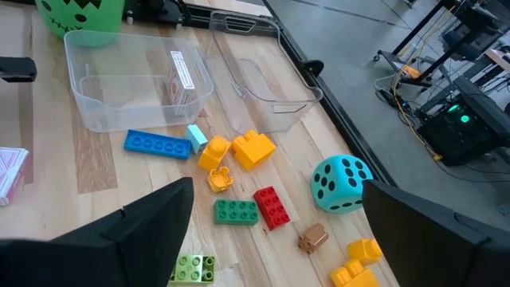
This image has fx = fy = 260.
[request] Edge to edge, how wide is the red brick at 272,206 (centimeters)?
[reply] approximately 3.8 centimeters
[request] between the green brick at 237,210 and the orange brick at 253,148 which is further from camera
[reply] the orange brick
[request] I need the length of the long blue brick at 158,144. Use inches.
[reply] approximately 3.9 inches
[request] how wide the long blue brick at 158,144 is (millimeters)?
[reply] approximately 34 millimeters
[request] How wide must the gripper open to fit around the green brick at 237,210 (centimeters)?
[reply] approximately 3.6 centimeters
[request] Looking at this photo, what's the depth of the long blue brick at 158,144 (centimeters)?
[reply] approximately 40.8 centimeters
